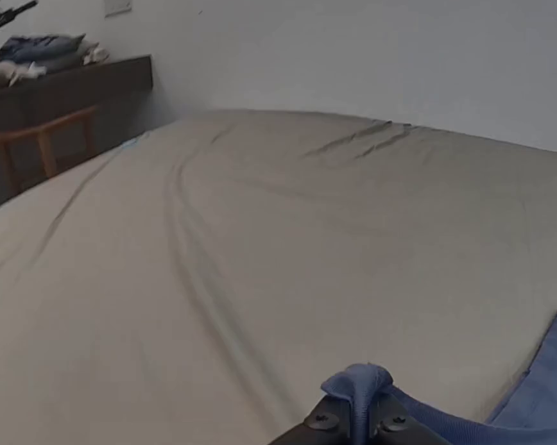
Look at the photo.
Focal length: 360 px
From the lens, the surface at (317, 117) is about 115 centimeters away.
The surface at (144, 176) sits 77 centimeters from the camera.
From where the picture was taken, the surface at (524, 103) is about 91 centimeters away.
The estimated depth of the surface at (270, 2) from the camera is 110 centimeters.
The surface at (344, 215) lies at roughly 57 centimeters from the camera.
